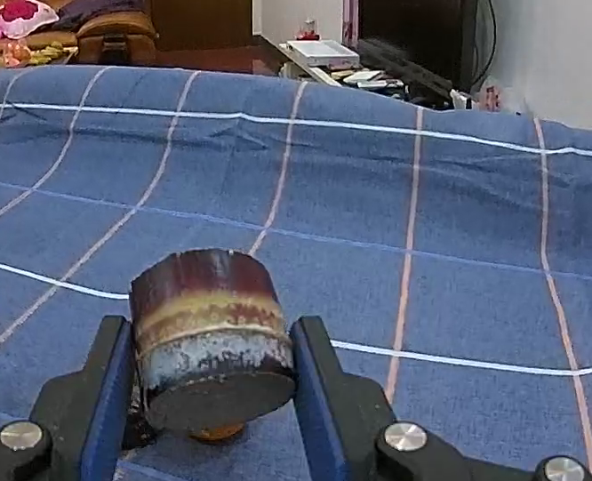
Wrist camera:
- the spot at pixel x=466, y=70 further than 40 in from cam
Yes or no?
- Yes.
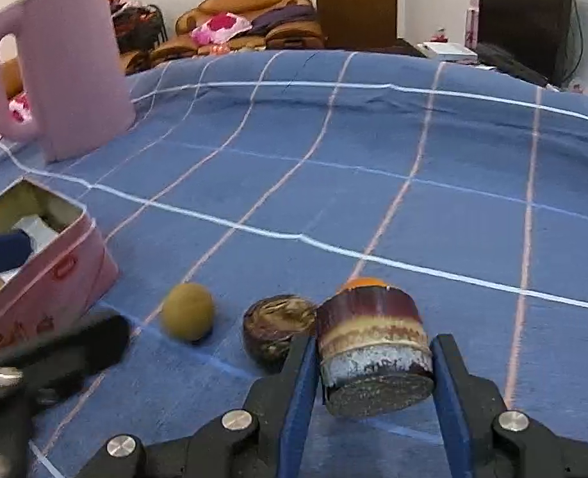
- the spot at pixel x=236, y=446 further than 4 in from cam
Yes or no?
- No.
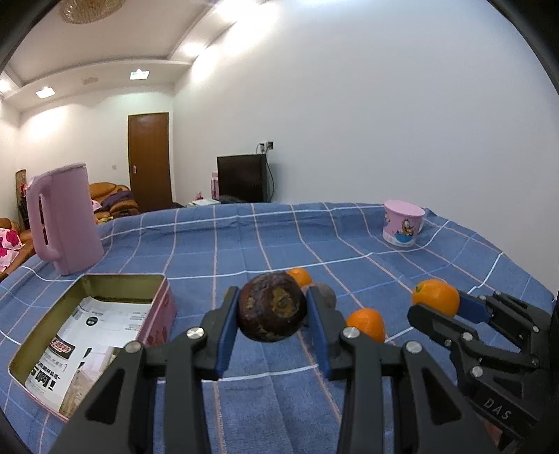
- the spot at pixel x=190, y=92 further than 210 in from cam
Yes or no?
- No.
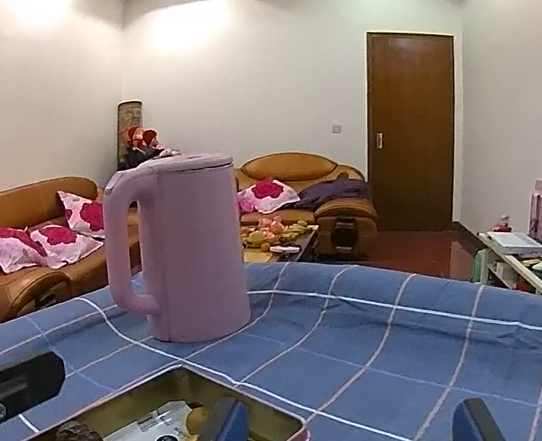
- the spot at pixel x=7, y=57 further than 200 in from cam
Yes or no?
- No.
